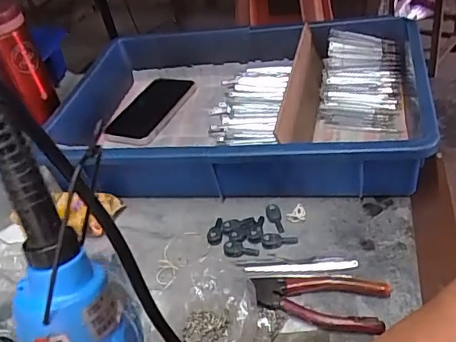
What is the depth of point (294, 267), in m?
0.462
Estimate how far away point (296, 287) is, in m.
0.424
